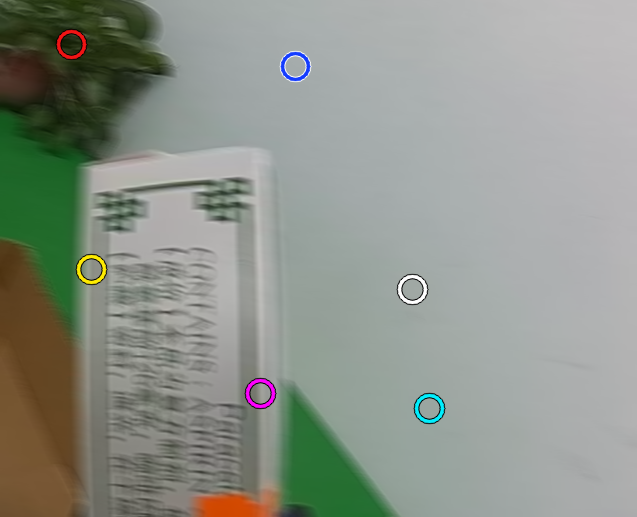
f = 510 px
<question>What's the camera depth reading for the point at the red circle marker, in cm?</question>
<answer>79.3 cm</answer>
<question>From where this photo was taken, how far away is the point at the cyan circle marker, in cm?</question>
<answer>61.9 cm</answer>
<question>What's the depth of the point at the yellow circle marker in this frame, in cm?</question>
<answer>9.1 cm</answer>
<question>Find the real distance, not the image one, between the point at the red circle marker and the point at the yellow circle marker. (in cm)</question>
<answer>90.2 cm</answer>
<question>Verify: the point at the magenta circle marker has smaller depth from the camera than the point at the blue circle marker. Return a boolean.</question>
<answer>true</answer>
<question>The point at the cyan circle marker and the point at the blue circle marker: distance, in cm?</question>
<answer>55.3 cm</answer>
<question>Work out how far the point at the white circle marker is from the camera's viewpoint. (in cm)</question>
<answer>65.5 cm</answer>
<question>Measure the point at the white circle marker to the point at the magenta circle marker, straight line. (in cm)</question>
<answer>58.5 cm</answer>
